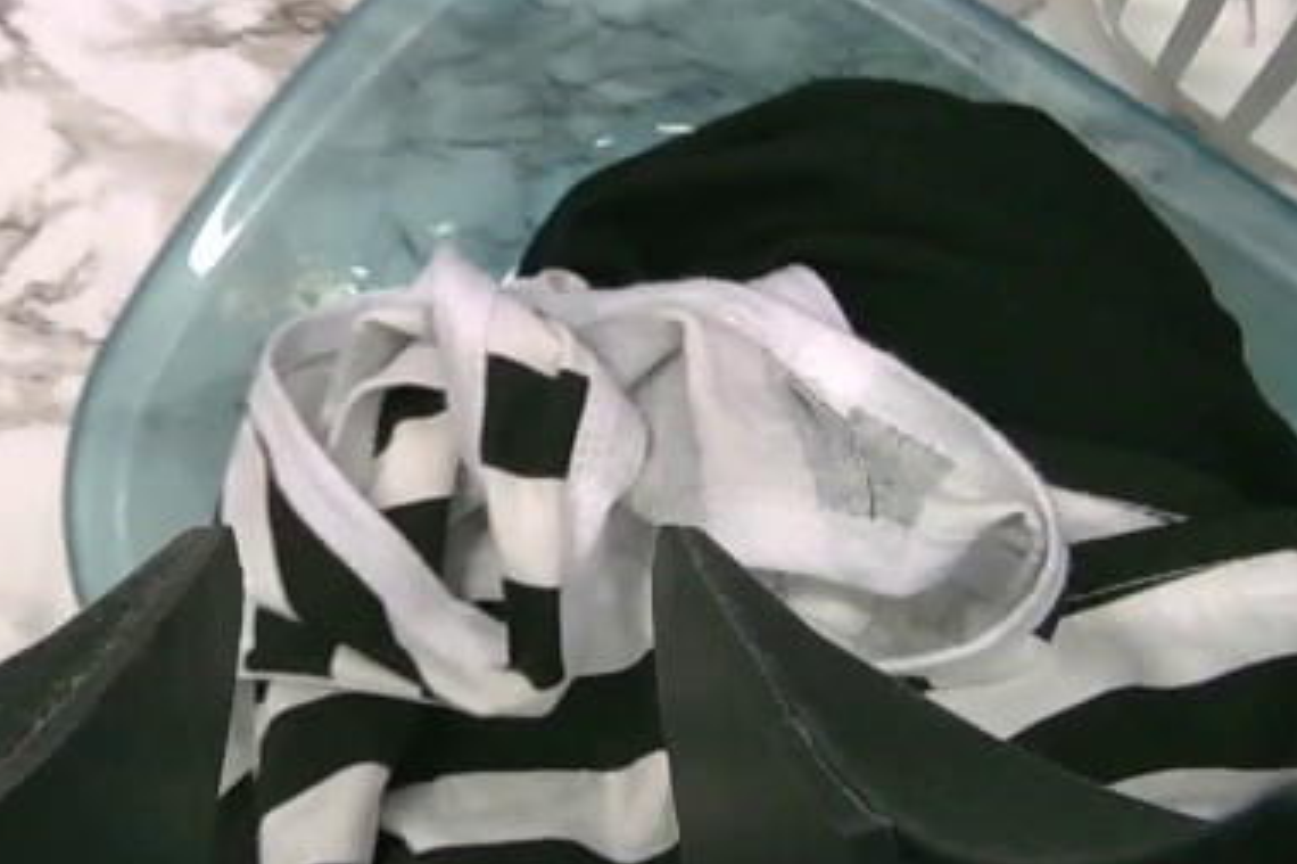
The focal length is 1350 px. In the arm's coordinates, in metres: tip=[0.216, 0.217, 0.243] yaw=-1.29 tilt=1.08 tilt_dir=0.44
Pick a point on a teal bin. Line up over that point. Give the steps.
Teal bin: at (182, 326)
Going straight down, the gripper lands at: (623, 586)
Error right in the picture ≈ -0.122 m
Error up in the picture ≈ 0.069 m
Picture right, in the arm's axes = (cos(yaw), sin(yaw)) = (cos(-1.29), sin(-1.29)) = (0.277, -0.961)
Picture up, in the arm's axes = (-sin(yaw), cos(yaw)) = (0.961, 0.277)
Move = error right * picture right + error up * picture up = -0.122 * (0.277, -0.961) + 0.069 * (0.961, 0.277) = (0.033, 0.136) m
Target = tip + move = (0.216, 0.217) + (0.033, 0.136) = (0.249, 0.353) m
Distance to move = sqrt(0.033^2 + 0.136^2) = 0.140 m
Lined up before the move (within 0.02 m)? 0.140 >= 0.02, so no
